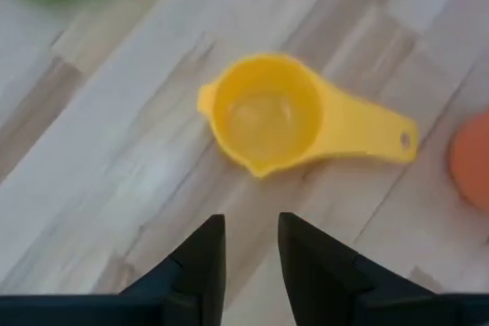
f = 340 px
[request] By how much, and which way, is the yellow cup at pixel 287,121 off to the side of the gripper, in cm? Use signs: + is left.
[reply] -3.6
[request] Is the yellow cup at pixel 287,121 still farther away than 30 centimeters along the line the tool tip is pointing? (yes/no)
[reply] no
